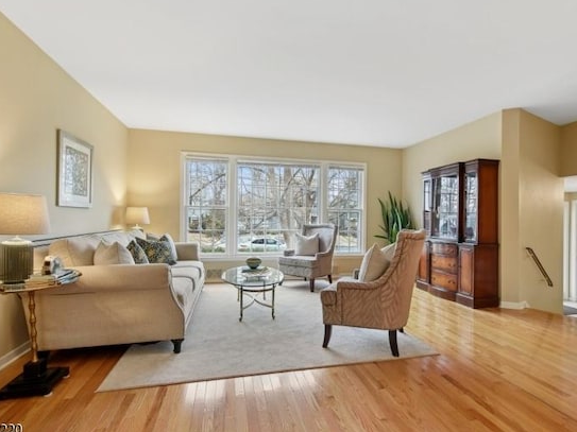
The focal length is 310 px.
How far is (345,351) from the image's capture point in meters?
2.70

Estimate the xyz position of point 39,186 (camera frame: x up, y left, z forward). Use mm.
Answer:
(267, 2213, 2931)

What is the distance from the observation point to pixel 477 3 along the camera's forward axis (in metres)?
2.07

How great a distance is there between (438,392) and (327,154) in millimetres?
4618

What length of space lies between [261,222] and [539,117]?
4.56 metres

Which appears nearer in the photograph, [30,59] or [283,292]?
[30,59]

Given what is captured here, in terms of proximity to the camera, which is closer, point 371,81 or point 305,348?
point 305,348

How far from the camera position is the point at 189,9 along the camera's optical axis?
2.26 m

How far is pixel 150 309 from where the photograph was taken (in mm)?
2629

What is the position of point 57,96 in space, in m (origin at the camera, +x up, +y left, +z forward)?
(1.16, 2.22, 3.16)

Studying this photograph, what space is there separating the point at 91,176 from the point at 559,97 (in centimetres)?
575

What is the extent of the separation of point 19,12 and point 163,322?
99.9 inches

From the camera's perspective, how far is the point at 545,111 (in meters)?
3.99

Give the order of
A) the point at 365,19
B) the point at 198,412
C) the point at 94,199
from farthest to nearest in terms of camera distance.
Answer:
the point at 94,199 → the point at 365,19 → the point at 198,412

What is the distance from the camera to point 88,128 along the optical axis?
3857mm

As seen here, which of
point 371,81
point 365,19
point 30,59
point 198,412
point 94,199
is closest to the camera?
point 198,412

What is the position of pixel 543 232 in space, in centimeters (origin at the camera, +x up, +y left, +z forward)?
(-23, -352, 415)

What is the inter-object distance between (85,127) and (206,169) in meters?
2.12

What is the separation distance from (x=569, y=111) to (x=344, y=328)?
4103 mm

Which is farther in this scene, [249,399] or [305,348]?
[305,348]

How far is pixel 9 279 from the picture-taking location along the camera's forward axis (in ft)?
6.79

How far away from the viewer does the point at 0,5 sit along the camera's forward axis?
2.30 m

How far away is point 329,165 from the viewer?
6066 mm
